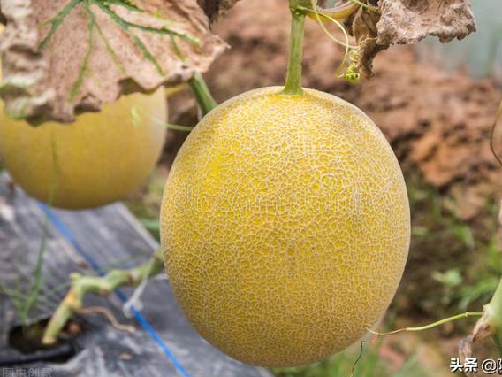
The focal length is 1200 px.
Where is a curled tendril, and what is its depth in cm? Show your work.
Pixel: (352, 68)
Edge pixels: (351, 82), (354, 50)
Size in pixels = sqrt((354 - 351)^2 + (82 - 50)^2) = 32 px
Actual size ≈ 1.9 cm
Distance from the camera = focal length * actual size / size in pixels = 1200 * 1.9 / 32 = 71.2 cm
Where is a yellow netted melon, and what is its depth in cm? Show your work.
Pixel: (285, 227)
Edge pixels: (272, 365), (296, 97)
Size in pixels = sqrt((296 - 272)^2 + (365 - 97)^2) = 269 px
Actual size ≈ 16.0 cm
Distance from the camera = focal length * actual size / size in pixels = 1200 * 16.0 / 269 = 71.4 cm
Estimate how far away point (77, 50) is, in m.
0.69
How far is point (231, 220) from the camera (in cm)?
69.9
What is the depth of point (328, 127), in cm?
71.6
